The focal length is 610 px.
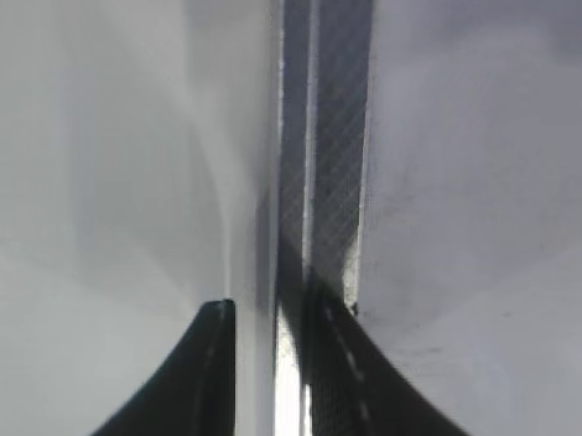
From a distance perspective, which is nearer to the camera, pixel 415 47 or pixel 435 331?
pixel 415 47

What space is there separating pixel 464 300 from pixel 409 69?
48 millimetres

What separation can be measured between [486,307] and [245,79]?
0.214 feet

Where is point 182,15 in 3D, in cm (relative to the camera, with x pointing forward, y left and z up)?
(10.4, 1.9, 3.5)

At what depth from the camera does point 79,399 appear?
13.2 cm

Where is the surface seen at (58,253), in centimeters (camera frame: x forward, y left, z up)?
(11.9, 4.6, -0.7)

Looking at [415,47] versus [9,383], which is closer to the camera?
[415,47]

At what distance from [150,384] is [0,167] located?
0.175ft

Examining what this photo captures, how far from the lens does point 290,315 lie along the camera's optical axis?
0.398 ft

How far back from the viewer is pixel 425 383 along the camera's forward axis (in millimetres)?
130

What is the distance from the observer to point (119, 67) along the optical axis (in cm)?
10.6

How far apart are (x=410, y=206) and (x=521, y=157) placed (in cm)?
2.2

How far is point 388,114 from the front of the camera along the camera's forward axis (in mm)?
108

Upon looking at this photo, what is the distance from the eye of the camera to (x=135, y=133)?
0.111m

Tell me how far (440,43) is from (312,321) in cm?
5.6

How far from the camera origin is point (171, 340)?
128 millimetres

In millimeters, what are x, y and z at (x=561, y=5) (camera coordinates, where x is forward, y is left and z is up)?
(103, -45, 36)

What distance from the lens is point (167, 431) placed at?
2.96 inches

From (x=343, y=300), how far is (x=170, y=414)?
0.161ft

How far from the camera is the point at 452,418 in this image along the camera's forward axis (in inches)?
5.28
